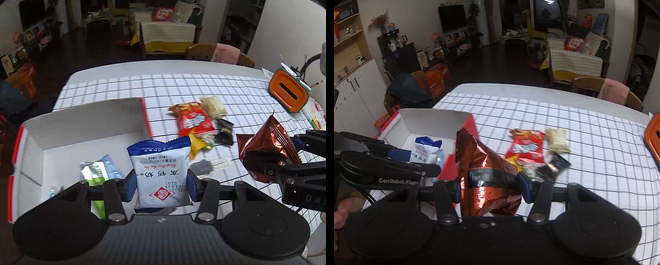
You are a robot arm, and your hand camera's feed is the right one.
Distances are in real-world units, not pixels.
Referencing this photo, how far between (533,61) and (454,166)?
271.7 cm

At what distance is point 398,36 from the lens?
5.642ft

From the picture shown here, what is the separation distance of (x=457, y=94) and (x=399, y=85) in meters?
0.510

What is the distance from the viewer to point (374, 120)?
153.8cm

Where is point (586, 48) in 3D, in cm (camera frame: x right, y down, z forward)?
(123.4, -121.9, 148.7)

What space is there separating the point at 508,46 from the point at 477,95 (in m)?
3.560

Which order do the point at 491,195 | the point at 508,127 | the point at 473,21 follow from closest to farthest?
1. the point at 491,195
2. the point at 508,127
3. the point at 473,21

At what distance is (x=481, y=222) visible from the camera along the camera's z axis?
56 mm

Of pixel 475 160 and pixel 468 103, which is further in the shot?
pixel 468 103

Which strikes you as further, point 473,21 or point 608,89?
point 473,21

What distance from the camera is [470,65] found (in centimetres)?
284.7

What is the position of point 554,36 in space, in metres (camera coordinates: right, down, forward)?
(1.625, -2.772, 3.168)

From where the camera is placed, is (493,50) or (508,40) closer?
(508,40)

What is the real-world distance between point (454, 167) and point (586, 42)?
7.643 ft

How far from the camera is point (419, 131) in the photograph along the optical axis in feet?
1.570

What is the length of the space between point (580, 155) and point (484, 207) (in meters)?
0.362

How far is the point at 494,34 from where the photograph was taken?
154.80 inches

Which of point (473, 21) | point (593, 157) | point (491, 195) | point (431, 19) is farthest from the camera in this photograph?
point (473, 21)

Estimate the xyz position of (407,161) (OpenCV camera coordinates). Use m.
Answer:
(-0.142, 0.036, 0.219)

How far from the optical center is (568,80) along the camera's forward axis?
175.0 centimetres

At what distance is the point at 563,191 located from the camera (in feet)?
0.277

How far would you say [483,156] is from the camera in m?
0.117

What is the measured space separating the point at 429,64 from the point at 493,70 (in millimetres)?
1180
